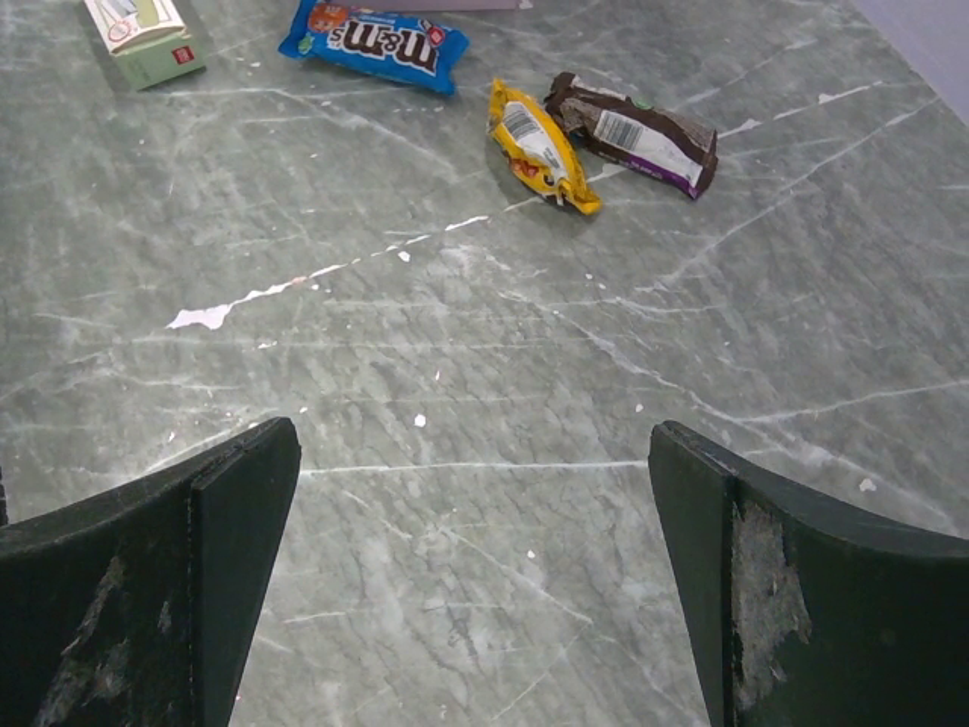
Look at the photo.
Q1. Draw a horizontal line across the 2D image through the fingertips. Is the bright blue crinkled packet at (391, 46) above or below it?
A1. The bright blue crinkled packet at (391, 46) appears above the fingertips in the 2D image.

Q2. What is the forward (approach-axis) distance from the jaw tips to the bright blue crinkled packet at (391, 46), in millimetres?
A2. Estimated 362 mm.

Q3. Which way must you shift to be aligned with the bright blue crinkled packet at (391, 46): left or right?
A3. Hmm, left.

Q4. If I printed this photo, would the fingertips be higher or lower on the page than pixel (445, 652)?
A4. The fingertips are higher in the photo.

